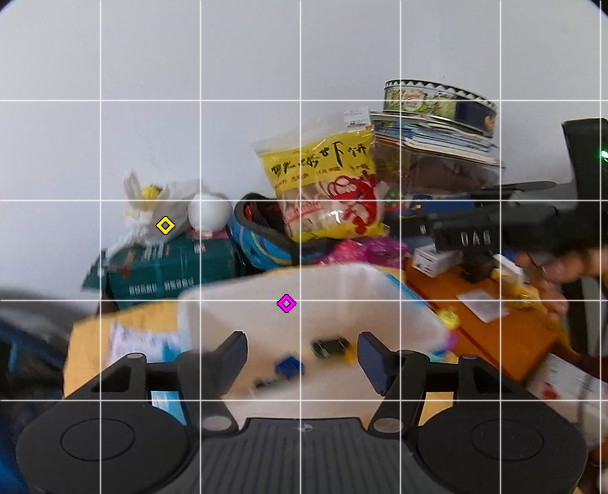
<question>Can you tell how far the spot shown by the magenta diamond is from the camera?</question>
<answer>14.3 inches</answer>
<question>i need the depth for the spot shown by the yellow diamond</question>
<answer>20.3 inches</answer>
